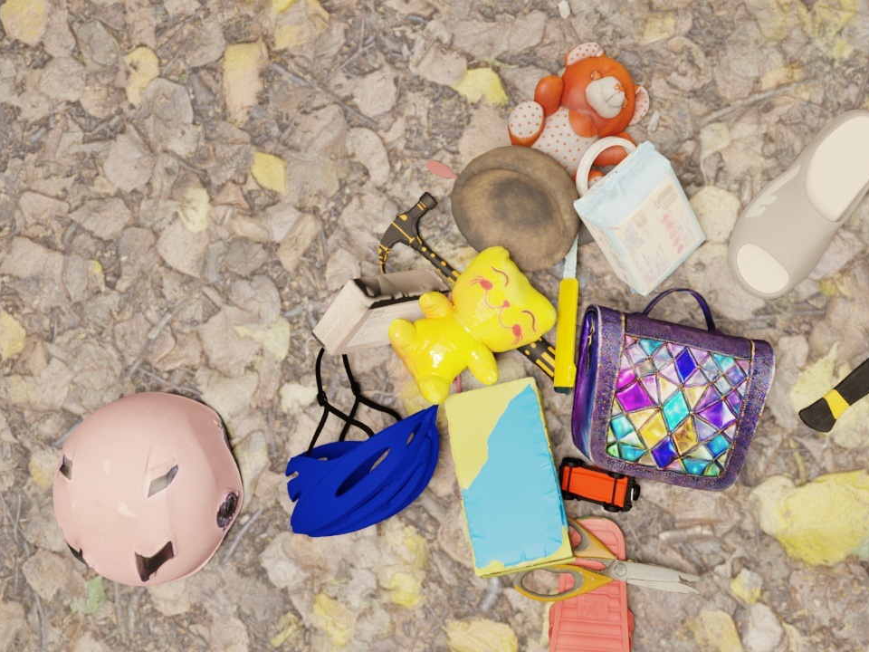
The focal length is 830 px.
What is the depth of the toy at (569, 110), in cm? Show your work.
Endpoints: (601, 48), (511, 144)
Physical size: about 16.3 cm
Size in pixels = sqrt((601 - 511)^2 + (144 - 48)^2) = 132 px
Depth = focal length * physical size / size in pixels = 830 * 16.3 / 132 = 102.5 cm
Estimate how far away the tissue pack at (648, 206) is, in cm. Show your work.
Endpoints: (595, 142), (675, 269)
Physical size: about 18.0 cm
Size in pixels = sqrt((675 - 595)^2 + (269 - 142)^2) = 150 px
Depth = focal length * physical size / size in pixels = 830 * 18.0 / 150 = 99.6 cm
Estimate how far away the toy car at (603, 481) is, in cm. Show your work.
Endpoints: (558, 473), (639, 495)
Physical size: about 10.4 cm
Size in pixels = sqrt((639 - 558)^2 + (495 - 473)^2) = 84 px
Depth = focal length * physical size / size in pixels = 830 * 10.4 / 84 = 102.8 cm
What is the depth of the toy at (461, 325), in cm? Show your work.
Endpoints: (409, 374), (532, 284)
Physical size: about 18.2 cm
Size in pixels = sqrt((532 - 409)^2 + (374 - 284)^2) = 152 px
Depth = focal length * physical size / size in pixels = 830 * 18.2 / 152 = 99.4 cm
